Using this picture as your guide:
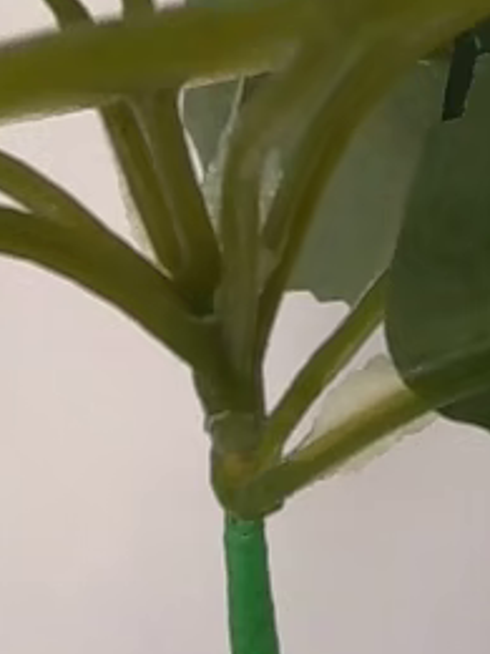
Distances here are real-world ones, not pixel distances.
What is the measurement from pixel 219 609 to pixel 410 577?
8.0 cm

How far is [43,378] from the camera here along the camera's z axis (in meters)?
0.37

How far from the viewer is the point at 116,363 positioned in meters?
0.37

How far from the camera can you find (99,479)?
39.3 cm

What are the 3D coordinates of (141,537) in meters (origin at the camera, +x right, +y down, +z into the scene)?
(-0.041, 0.082, 0.405)

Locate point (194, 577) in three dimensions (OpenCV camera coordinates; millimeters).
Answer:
(-20, 100, 412)

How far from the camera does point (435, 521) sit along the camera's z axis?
38.4 cm

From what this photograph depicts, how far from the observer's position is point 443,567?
0.39m

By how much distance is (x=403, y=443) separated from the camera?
0.37m

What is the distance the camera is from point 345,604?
409mm

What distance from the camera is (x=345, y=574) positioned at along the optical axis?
402mm

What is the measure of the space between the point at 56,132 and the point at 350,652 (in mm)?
244

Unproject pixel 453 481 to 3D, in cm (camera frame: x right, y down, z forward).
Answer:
(7.7, 5.6, 37.4)

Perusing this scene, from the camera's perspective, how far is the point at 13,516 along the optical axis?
40.8 centimetres
